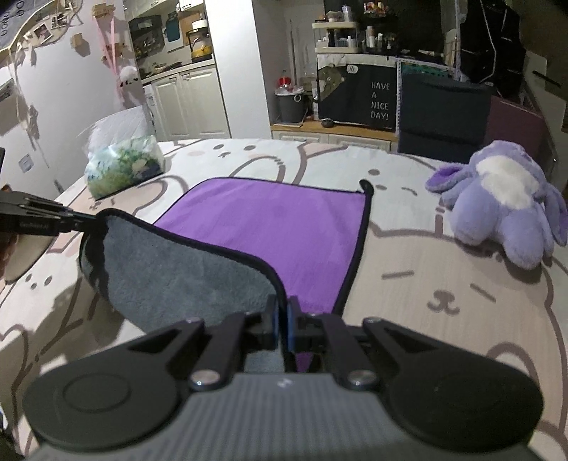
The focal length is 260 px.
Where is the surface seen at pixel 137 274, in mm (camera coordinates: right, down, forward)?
(-132, 30, 210)

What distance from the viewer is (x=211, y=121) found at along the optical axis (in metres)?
2.326

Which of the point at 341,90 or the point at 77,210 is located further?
the point at 341,90

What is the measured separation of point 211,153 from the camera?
54.0 centimetres

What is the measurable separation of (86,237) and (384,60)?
77.35 inches

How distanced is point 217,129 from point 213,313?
2.546 metres

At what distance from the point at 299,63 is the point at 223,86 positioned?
722mm

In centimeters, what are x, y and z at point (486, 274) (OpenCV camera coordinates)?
(23.0, 3.8, 23.3)

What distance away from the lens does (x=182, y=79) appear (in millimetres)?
2061

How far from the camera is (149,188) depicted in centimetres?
46.7

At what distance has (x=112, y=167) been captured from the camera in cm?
44.1

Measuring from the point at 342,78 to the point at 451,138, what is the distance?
1169 millimetres

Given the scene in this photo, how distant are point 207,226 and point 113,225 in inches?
5.25

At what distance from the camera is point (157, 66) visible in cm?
239.2

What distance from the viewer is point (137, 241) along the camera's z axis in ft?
0.694

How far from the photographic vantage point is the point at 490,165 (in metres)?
0.274

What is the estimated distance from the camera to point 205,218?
0.356 m

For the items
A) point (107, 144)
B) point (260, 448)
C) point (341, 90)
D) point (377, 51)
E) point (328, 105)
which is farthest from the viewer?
point (328, 105)

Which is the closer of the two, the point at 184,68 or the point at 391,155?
the point at 391,155

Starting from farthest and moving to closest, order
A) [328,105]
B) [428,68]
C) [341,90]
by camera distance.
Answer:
[328,105] → [341,90] → [428,68]

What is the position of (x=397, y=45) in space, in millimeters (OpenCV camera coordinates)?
(828, -1418, 1393)

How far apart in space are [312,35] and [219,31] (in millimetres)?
797
